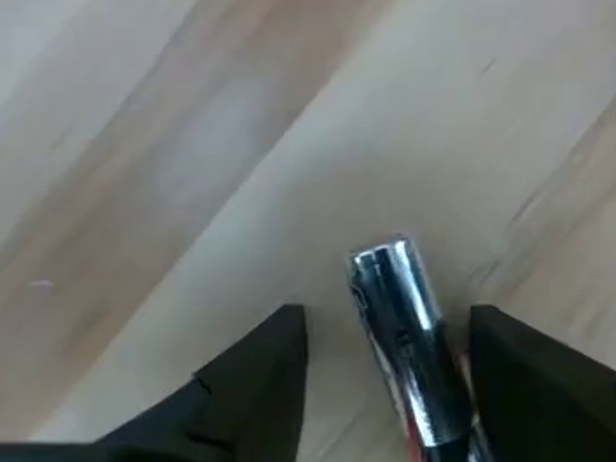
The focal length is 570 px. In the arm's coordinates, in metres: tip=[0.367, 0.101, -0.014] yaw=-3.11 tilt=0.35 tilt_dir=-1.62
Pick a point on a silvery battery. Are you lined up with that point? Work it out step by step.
Silvery battery: pixel (419, 373)
Going straight down, the gripper lands at: (388, 333)
Gap right in the image ≈ 0.002 m
Gap up in the image ≈ -0.003 m
Image right, in the arm's axes = (cos(yaw), sin(yaw)) = (cos(-3.11), sin(-3.11)) = (-1.000, -0.032)
Image up, in the arm's axes = (-sin(yaw), cos(yaw)) = (0.032, -1.000)
Move = gap right × image right + gap up × image up = 0.002 × (-1.000, -0.032) + (-0.003) × (0.032, -1.000) = (-0.002, 0.003) m
Target = tip + move = (0.367, 0.101) + (-0.002, 0.003) = (0.365, 0.104) m
Distance to move = √((-0.002)² + 0.003²) = 0.004 m
Lined up (within 0.02 m)? 0.004 < 0.02, so yes
